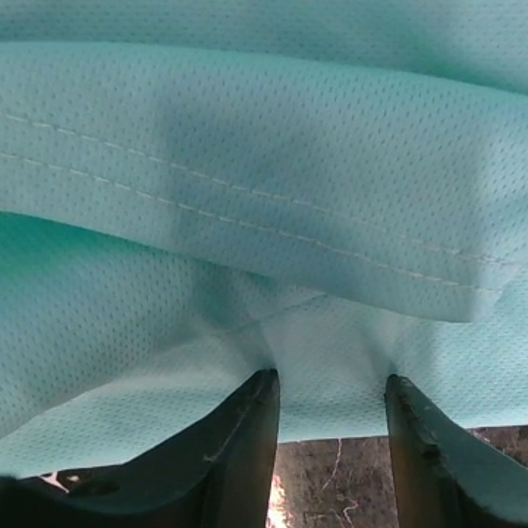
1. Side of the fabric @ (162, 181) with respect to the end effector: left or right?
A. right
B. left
B. left
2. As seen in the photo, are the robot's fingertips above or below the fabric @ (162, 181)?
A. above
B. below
B. below
